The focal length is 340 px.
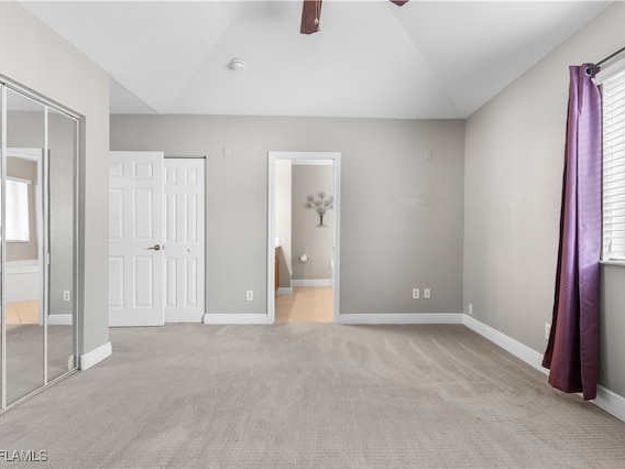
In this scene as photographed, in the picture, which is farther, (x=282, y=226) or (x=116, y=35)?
(x=282, y=226)

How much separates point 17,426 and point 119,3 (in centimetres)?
290

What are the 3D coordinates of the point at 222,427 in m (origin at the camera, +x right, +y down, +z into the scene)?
(-0.53, 1.15, 2.05)

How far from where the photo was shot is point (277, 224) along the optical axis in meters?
6.70

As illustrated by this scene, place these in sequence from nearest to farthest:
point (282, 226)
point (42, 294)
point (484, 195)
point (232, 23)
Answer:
point (42, 294)
point (232, 23)
point (484, 195)
point (282, 226)

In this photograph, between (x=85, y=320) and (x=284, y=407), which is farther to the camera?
(x=85, y=320)

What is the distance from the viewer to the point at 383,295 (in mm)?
4359

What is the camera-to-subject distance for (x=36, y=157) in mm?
2494

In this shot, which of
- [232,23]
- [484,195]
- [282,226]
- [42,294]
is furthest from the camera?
[282,226]

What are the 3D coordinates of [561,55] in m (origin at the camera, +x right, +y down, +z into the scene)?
(1.97, -1.41, 2.63)

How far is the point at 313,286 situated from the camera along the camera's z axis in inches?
283

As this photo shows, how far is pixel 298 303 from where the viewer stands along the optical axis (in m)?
5.60

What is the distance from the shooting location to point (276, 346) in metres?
3.51

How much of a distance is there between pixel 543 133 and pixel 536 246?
3.15 feet

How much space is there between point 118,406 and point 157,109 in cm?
322

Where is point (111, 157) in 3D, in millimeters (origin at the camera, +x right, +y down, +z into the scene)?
(-2393, -913, 4152)

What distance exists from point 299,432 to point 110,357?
7.17ft

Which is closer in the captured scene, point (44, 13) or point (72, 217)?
point (44, 13)

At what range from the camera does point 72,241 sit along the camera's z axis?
2.82m

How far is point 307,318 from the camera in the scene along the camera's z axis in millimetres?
4618

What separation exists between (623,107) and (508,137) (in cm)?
118

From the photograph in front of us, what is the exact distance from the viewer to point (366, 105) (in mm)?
4094

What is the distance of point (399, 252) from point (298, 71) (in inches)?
96.5
